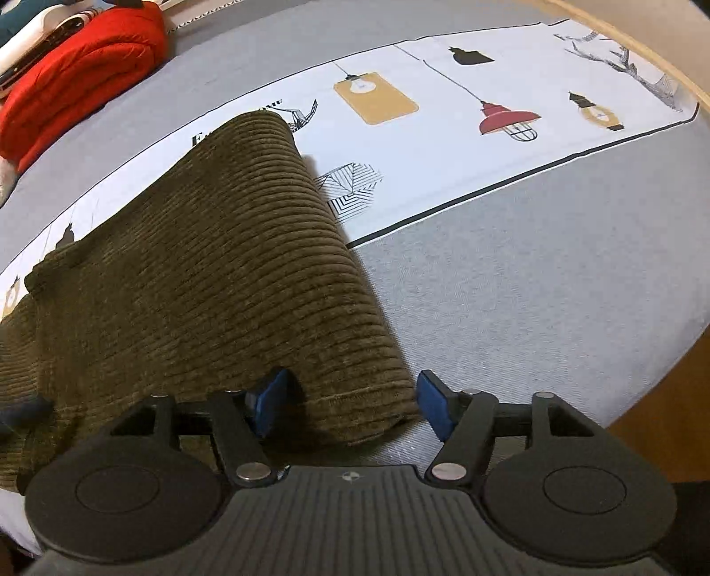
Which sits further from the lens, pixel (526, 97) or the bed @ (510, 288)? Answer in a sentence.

Pixel (526, 97) lies farther out.

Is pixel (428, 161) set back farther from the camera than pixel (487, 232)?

yes

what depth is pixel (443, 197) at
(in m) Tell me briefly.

0.261 metres or so.

